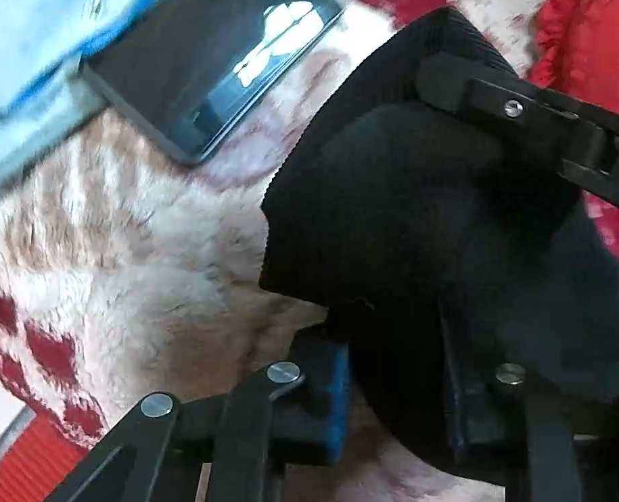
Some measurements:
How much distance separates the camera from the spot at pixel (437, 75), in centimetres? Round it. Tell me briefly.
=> Estimated at 11cm.
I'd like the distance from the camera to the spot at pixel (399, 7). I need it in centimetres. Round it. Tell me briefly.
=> 29cm from the camera.
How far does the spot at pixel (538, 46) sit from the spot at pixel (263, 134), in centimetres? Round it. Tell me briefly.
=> I'd say 39cm.
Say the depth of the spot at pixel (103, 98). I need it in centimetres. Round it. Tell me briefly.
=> It's about 16cm away.
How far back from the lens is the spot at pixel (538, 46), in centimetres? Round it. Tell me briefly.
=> It's 39cm away.
